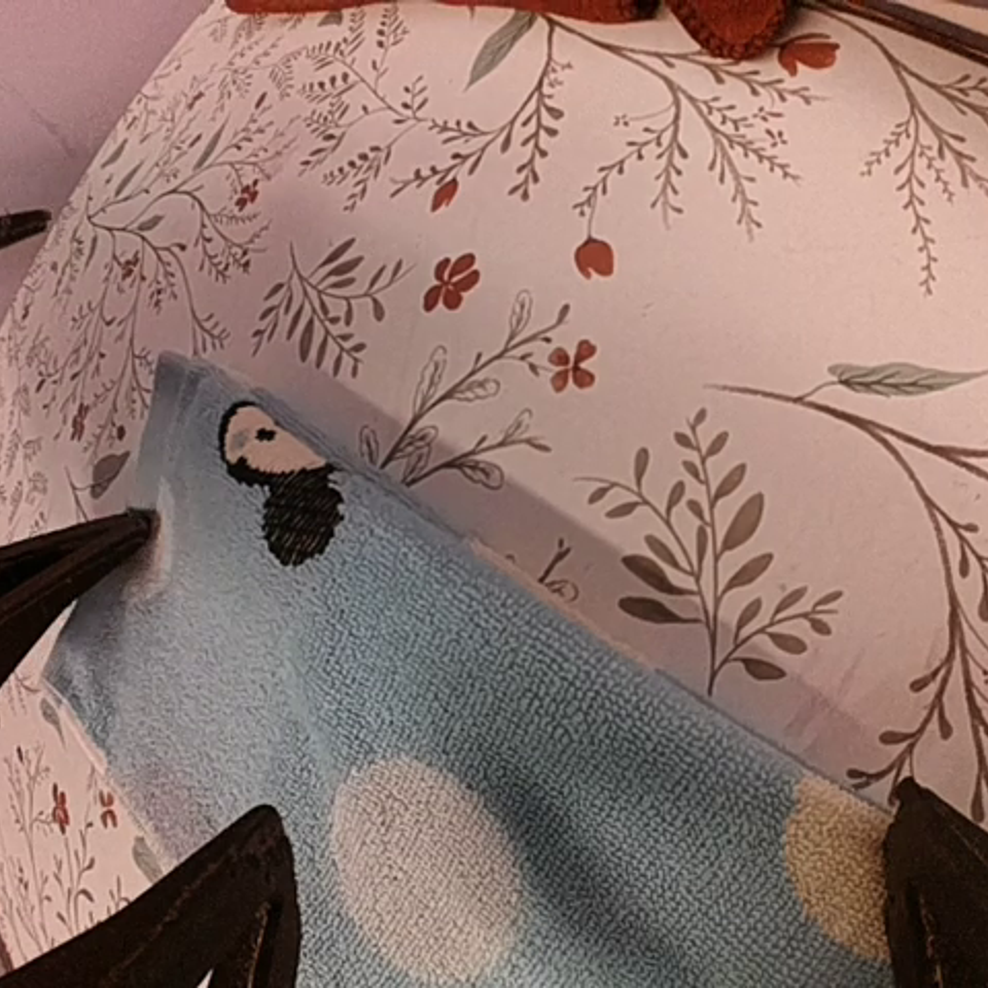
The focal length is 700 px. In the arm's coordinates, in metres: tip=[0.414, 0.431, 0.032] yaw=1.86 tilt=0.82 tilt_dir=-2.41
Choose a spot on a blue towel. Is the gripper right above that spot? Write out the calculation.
Blue towel: at (513, 807)
Going straight down, the gripper lands at: (628, 830)
Error right in the picture ~ -0.021 m
Error up in the picture ~ 0.003 m
Picture right, in the arm's axes = (cos(yaw), sin(yaw)) = (cos(1.86), sin(1.86)) = (-0.285, 0.958)
Picture up, in the arm's axes = (-sin(yaw), cos(yaw)) = (-0.958, -0.285)
Move = error right * picture right + error up * picture up = -0.021 * (-0.285, 0.958) + 0.003 * (-0.958, -0.285) = (0.003, -0.021) m
New position = tip + move = (0.414, 0.431) + (0.003, -0.021) = (0.417, 0.410) m
Distance to move = sqrt(0.003**2 + (-0.021)**2) = 0.021 m
Lined up (within 0.02 m)? 0.021 >= 0.02, so no
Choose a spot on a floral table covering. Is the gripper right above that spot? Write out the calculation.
Floral table covering: at (820, 355)
Going straight down, the gripper lands at: (628, 830)
Error right in the picture ~ 0.037 m
Error up in the picture ~ 0.082 m
Picture right, in the arm's axes = (cos(yaw), sin(yaw)) = (cos(1.86), sin(1.86)) = (-0.285, 0.958)
Picture up, in the arm's axes = (-sin(yaw), cos(yaw)) = (-0.958, -0.285)
Move = error right * picture right + error up * picture up = 0.037 * (-0.285, 0.958) + 0.082 * (-0.958, -0.285) = (-0.089, 0.012) m
New position = tip + move = (0.414, 0.431) + (-0.089, 0.012) = (0.325, 0.443) m
Distance to move = sqrt((-0.089)**2 + 0.012**2) = 0.090 m
Lined up (within 0.02 m)? 0.090 >= 0.02, so no
